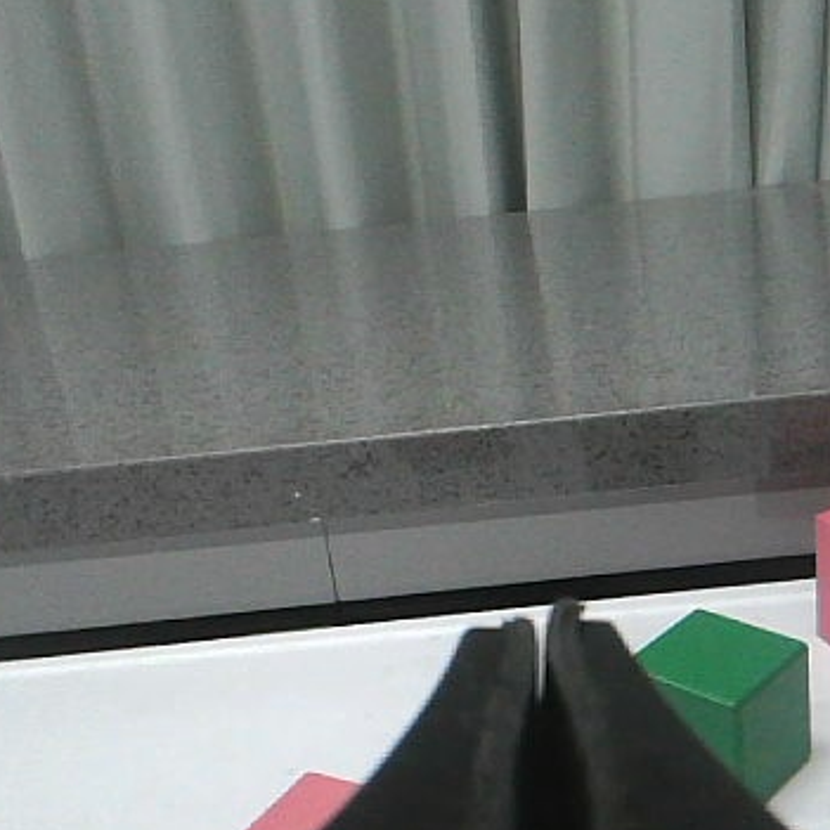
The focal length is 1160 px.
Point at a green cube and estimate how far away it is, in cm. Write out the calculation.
Pixel: (731, 677)
Opposite edges: (683, 618), (808, 750)
Apparent size = √((808 − 683)² + (750 − 618)²) = 182 px
Physical size ≈ 6.5 cm
Depth = focal length × physical size ÷ apparent size = 1160 × 6.5 ÷ 182 = 41.4 cm
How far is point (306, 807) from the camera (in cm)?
34.6
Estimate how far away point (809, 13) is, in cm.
105.9
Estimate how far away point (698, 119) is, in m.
1.09
